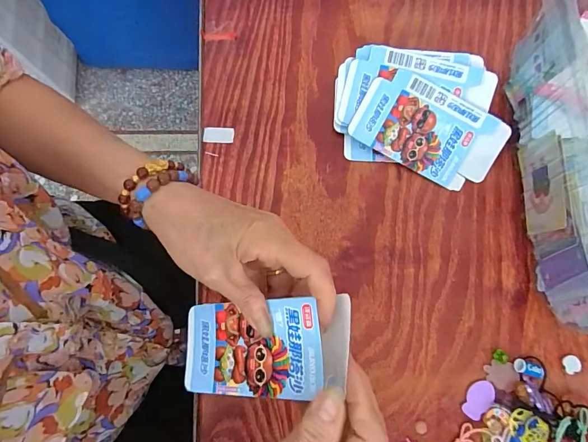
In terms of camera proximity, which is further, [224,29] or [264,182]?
[224,29]

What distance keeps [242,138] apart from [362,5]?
0.216 meters

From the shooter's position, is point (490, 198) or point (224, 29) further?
point (224, 29)

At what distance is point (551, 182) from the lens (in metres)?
0.316

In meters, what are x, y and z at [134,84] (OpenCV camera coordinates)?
(-0.489, -0.416, 1.111)

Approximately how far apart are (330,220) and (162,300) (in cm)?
22.1

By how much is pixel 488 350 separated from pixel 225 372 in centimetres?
24.8

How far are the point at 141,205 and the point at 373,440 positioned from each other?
0.665ft

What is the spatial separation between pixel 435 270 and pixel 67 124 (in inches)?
13.71

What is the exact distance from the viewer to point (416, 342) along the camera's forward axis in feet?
1.135

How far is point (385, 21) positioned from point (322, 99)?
0.412ft

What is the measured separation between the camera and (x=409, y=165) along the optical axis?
37.6cm

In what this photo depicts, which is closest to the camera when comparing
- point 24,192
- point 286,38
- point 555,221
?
point 24,192

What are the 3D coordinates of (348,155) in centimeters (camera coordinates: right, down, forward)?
(5.7, -6.9, 38.2)

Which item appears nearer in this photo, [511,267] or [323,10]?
[511,267]

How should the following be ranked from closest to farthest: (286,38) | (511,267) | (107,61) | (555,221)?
(555,221)
(511,267)
(286,38)
(107,61)

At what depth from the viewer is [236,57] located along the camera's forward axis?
41.0 centimetres

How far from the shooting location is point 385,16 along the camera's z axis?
42.4 centimetres

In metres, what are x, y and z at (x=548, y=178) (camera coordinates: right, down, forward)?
(0.226, -0.038, 0.322)

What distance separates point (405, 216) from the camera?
37.3cm

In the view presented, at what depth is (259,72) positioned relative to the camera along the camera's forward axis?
40.7 cm

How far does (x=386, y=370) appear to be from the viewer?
13.42 inches

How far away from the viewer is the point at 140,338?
0.364 metres
